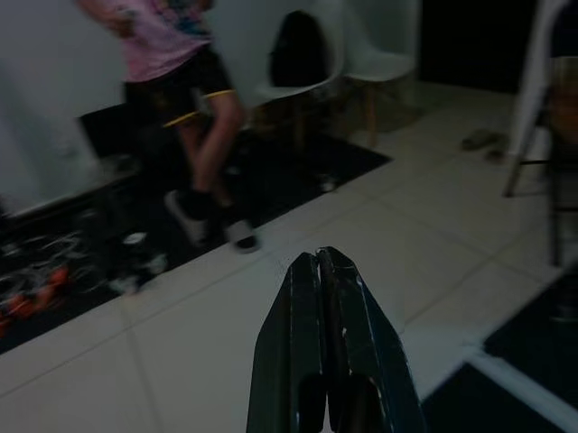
does the point at x=166, y=67 exceed 20 inches in distance from the camera

Yes

Checking: how far is the point at x=523, y=317 from my camera right now?

~38.6 inches

What distance separates the point at x=528, y=347 from the camera?

~36.1 inches

What is the distance between the point at x=24, y=309 and the point at x=523, y=317, measured point to point?

~62.2 inches

Verify: the point at x=182, y=66 has smaller depth from the camera than the point at x=354, y=307.

No

depth of the point at x=259, y=382

~2.8 inches

